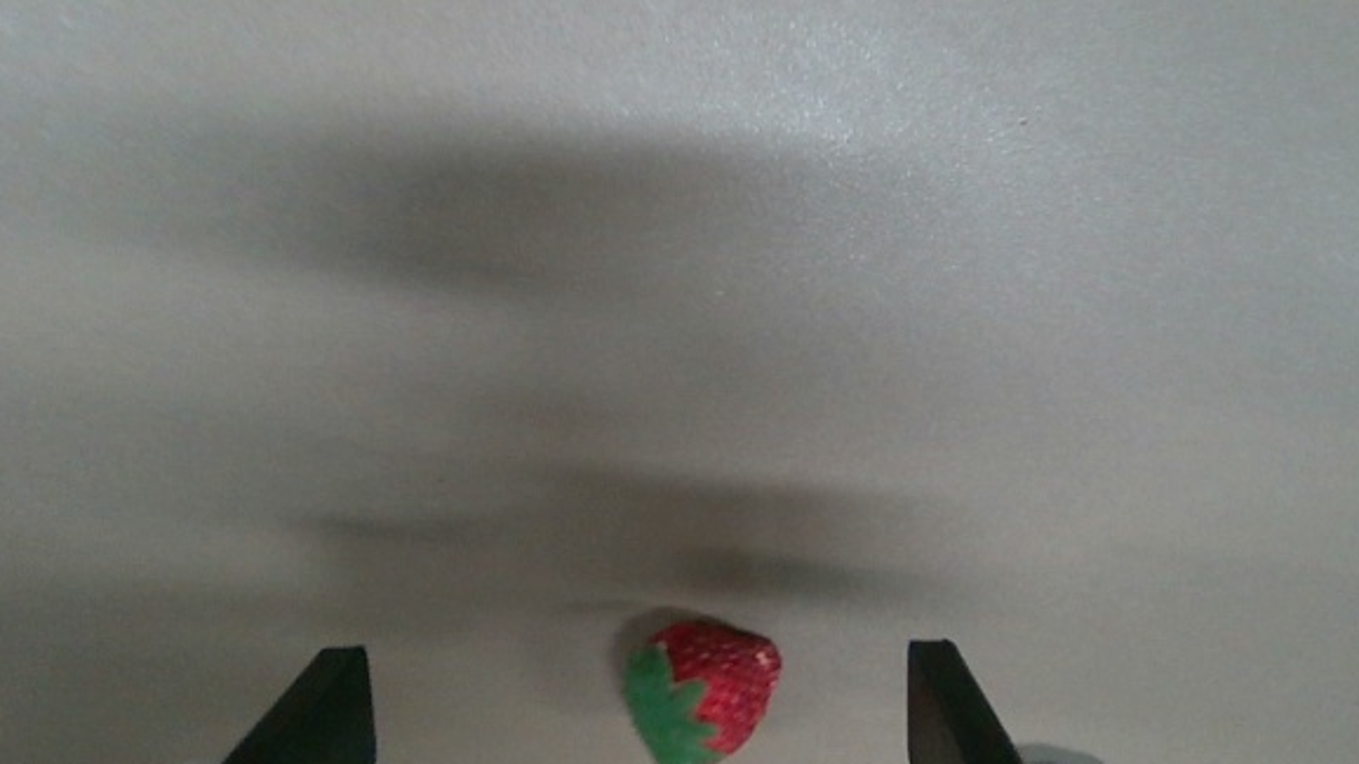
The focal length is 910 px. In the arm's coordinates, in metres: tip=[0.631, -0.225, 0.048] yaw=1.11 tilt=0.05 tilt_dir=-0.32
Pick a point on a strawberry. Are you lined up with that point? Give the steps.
Strawberry: pixel (699, 687)
Going straight down, the gripper lands at: (652, 547)
Offset right in the image ≈ 0.011 m
Offset up in the image ≈ -0.025 m
Image right, in the arm's axes = (cos(yaw), sin(yaw)) = (cos(1.11), sin(1.11)) = (0.445, 0.896)
Image up, in the arm's axes = (-sin(yaw), cos(yaw)) = (-0.896, 0.445)
Move = offset right × image right + offset up × image up = 0.011 × (0.445, 0.896) + (-0.025) × (-0.896, 0.445) = (0.027, -0.001) m
Goal = tip + move = (0.631, -0.225) + (0.027, -0.001) = (0.658, -0.226) m
Distance to move = √(0.027² + (-0.001)²) = 0.027 m
Lined up (within 0.02 m)? 0.027 ≥ 0.02, so no
